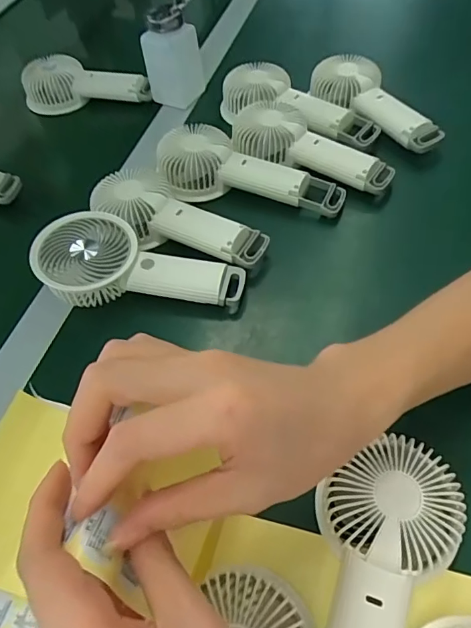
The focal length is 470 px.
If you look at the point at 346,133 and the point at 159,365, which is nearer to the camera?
the point at 159,365

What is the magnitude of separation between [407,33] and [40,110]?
0.62 meters

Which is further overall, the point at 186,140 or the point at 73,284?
the point at 186,140

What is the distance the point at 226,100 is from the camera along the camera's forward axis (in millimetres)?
562

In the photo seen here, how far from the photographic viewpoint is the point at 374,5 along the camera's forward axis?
0.75 m

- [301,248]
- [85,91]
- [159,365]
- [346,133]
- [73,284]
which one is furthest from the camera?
[85,91]

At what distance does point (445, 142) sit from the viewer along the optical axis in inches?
19.80

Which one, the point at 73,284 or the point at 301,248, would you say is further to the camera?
the point at 301,248

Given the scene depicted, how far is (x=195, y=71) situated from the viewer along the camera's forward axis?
0.58 meters

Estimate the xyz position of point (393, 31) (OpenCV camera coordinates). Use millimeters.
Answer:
(269, -481, 802)

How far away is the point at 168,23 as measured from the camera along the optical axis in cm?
52.5

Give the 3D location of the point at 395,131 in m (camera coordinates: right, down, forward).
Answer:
(0.173, -0.197, 0.509)

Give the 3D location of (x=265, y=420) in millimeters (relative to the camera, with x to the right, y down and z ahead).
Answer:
(13, 44, 196)

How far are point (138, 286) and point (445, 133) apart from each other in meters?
0.37

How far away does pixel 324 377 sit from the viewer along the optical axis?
234 mm

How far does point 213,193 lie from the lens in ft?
1.63

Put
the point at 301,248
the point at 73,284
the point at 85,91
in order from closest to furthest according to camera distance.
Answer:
the point at 73,284 → the point at 301,248 → the point at 85,91

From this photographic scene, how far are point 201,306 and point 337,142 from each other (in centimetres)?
24.3

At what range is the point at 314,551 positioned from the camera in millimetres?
299

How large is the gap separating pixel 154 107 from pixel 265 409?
1.752 feet

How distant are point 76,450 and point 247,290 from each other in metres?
0.25

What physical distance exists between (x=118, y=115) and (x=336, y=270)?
39.0 cm

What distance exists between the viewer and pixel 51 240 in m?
0.42
